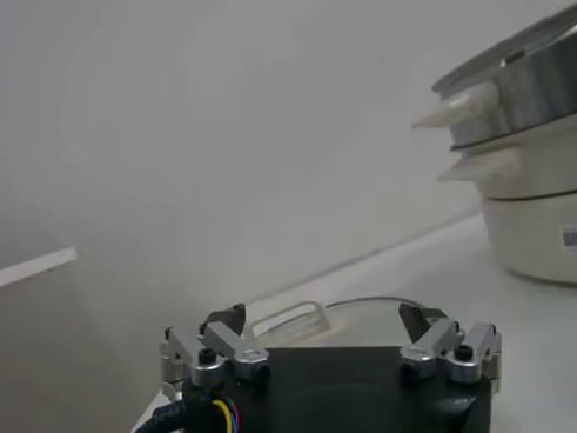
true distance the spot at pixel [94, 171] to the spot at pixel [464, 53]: 28 inches
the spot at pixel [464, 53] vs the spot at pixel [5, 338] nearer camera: the spot at pixel [464, 53]
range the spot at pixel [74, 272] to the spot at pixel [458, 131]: 29 inches
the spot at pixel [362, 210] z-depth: 28 inches
